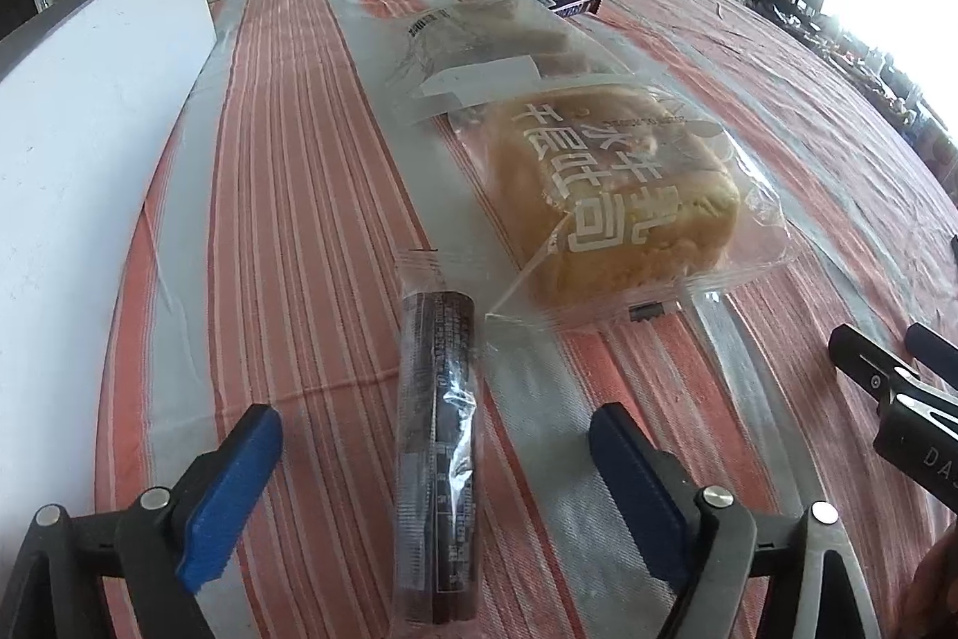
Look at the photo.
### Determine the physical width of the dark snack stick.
about 2.0 cm

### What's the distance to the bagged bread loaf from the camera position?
about 9.9 cm

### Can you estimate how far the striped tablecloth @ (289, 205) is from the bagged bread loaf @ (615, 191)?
about 12.3 cm

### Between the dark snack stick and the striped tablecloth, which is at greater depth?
the striped tablecloth

